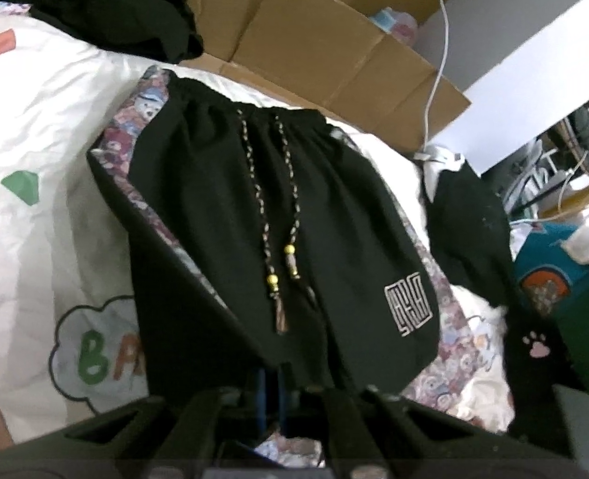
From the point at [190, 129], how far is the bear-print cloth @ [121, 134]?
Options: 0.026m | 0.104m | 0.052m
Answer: 0.104m
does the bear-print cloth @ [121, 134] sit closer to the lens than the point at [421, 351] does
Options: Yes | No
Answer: Yes
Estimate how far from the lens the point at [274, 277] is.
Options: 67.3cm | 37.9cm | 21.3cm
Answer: 37.9cm
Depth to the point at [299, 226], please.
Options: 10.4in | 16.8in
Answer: 16.8in
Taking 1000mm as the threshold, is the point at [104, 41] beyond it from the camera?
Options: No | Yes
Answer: No
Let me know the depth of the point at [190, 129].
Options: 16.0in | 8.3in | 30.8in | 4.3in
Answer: 16.0in
